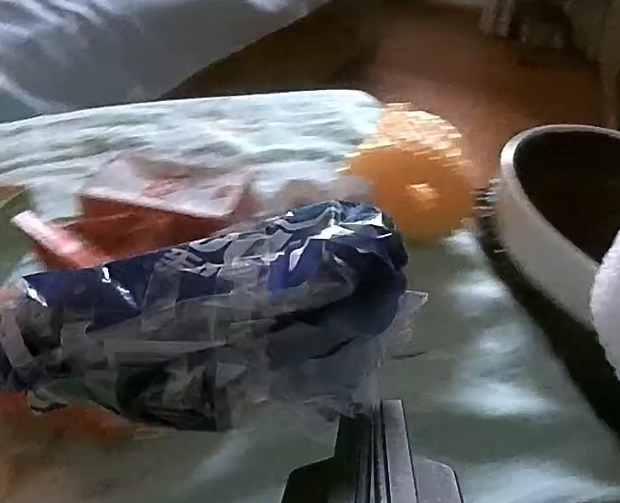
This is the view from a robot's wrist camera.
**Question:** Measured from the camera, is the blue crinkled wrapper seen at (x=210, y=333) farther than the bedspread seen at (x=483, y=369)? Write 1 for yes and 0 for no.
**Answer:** 0

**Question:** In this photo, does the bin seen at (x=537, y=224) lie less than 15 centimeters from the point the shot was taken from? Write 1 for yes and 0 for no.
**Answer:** 0

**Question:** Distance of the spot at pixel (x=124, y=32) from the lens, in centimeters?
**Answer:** About 71.3 centimeters from the camera.

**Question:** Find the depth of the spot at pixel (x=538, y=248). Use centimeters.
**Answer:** 25.8 centimeters, roughly.

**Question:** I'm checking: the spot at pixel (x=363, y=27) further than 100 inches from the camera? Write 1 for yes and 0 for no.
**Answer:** 0

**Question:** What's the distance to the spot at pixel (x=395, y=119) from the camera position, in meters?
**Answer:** The camera is 0.301 meters from the spot at pixel (x=395, y=119).

